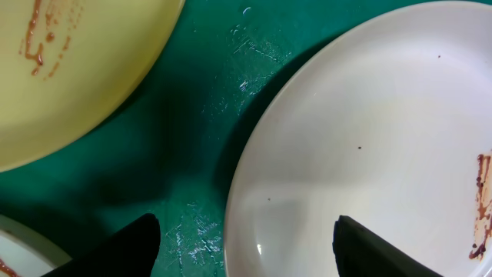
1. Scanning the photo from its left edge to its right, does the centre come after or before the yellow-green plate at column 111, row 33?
After
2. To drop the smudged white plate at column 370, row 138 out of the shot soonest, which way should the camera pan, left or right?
Left
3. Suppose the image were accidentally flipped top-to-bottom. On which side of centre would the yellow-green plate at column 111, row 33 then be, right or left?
Left
